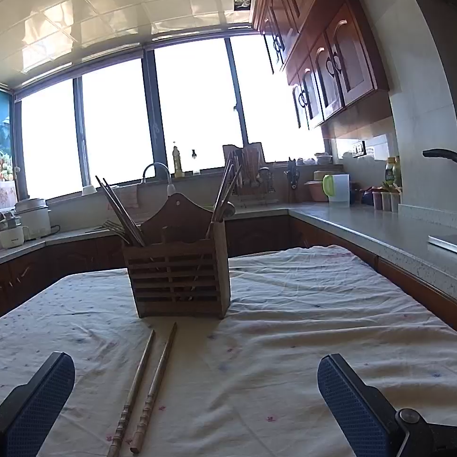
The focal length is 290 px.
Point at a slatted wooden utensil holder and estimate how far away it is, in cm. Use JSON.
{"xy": [177, 275], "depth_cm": 41.9}
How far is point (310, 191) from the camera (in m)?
1.74
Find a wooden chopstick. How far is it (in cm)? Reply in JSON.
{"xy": [145, 417], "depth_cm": 22.6}
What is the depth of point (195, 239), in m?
0.45
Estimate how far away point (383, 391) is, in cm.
19.6
